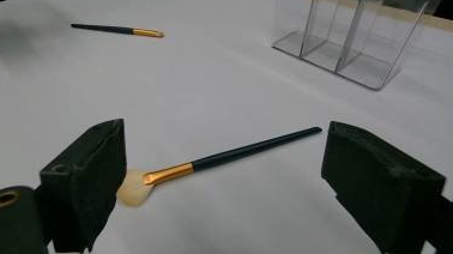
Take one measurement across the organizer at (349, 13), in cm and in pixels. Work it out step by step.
Real span ≈ 12.8 cm
Opposite edges: (275, 29), (415, 29)
Span in pixels = 415 - 275 = 140 px
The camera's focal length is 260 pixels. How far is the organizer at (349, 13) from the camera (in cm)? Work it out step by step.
Depth = focal length · real span / span in pixels = 260 · 12.8 / 140 = 23.8 cm
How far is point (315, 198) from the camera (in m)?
0.169
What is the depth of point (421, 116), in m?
0.215
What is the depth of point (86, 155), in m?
0.070
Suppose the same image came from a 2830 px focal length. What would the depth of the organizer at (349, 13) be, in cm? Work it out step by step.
Depth = focal length · real span / span in pixels = 2830 · 12.8 / 140 = 258.7 cm
